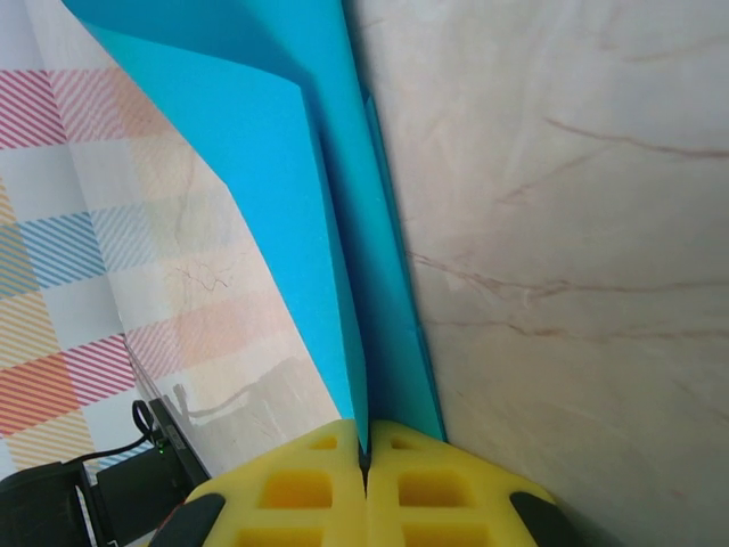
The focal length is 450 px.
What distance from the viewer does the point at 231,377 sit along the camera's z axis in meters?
0.190

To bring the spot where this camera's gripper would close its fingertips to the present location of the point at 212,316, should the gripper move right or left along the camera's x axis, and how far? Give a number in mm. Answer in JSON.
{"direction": "left", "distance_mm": 63}

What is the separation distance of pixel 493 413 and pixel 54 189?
653 millimetres

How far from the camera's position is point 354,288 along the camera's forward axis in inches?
3.25

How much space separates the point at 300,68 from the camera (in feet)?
0.248

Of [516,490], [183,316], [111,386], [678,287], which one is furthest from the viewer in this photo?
[111,386]

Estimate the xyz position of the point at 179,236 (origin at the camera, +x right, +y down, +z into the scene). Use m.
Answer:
(-0.080, -0.017, 0.198)

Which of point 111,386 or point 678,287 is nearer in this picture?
point 678,287

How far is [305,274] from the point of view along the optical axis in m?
0.096

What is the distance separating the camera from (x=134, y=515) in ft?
1.120

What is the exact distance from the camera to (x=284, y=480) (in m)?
0.070

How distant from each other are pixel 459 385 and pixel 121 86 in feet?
0.727

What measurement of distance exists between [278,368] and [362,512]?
3.35 inches

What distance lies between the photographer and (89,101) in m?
0.306

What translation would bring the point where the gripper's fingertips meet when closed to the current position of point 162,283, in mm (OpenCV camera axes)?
(-118, -30, 170)

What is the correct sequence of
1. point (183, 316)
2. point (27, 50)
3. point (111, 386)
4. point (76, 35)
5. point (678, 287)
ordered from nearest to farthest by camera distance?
point (678, 287) < point (183, 316) < point (76, 35) < point (27, 50) < point (111, 386)

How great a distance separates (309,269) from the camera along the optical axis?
0.094 metres

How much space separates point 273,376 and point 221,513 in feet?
0.287

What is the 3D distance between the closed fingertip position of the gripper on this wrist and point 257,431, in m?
0.101

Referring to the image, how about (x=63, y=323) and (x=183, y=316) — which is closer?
(x=183, y=316)

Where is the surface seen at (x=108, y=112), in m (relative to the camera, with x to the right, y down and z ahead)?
(-0.145, -0.094, 0.257)

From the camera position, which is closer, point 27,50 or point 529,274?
point 529,274

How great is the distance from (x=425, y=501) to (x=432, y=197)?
48 mm

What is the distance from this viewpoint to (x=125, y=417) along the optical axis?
654 mm

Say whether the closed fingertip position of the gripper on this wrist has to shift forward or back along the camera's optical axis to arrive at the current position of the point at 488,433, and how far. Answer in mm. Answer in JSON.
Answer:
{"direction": "back", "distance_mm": 23}

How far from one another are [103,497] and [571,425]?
0.390 metres

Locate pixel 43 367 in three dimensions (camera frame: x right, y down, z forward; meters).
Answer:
(-0.415, 0.121, 0.583)
